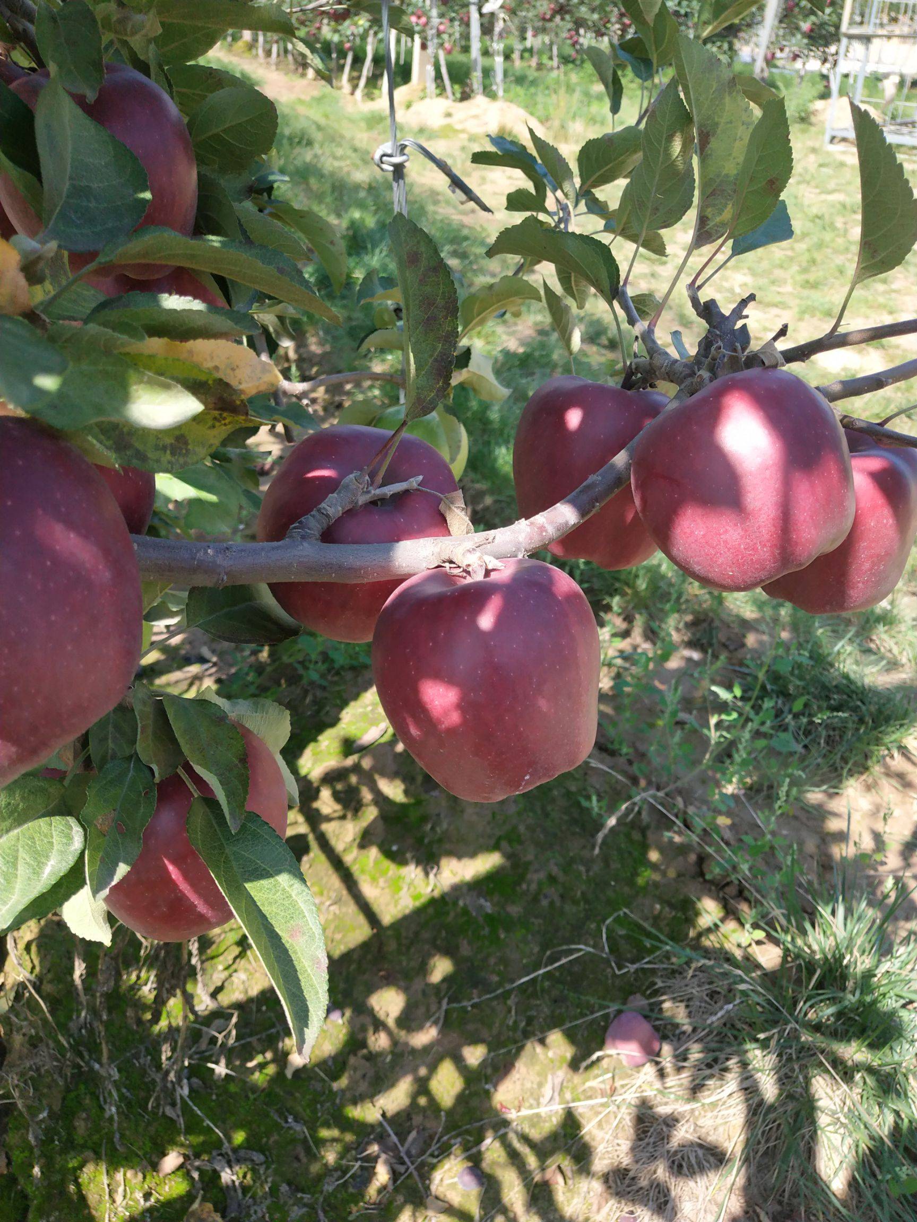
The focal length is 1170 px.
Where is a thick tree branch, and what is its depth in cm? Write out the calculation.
Position in the image: (372, 556)
Endpoints: (145, 578), (625, 483)
Size in pixels = sqrt((625 - 145)^2 + (578 - 483)^2) = 489 px
Real size ≈ 17.1 cm
Depth = focal length * real size / size in pixels = 1170 * 17.1 / 489 = 40.9 cm
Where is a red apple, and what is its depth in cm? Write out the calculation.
Position in the image: (491, 677)
Endpoints: (444, 569), (534, 785)
Size in pixels = sqrt((534 - 444)^2 + (785 - 569)^2) = 234 px
Real size ≈ 8.9 cm
Depth = focal length * real size / size in pixels = 1170 * 8.9 / 234 = 44.5 cm
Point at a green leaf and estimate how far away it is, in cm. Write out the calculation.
Position in the image: (269, 910)
Endpoints: (213, 803), (320, 1028)
Size in pixels = sqrt((320 - 213)^2 + (1028 - 803)^2) = 249 px
Real size ≈ 8.6 cm
Depth = focal length * real size / size in pixels = 1170 * 8.6 / 249 = 40.4 cm
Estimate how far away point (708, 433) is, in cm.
42.0
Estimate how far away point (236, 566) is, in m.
0.393
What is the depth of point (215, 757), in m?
0.432
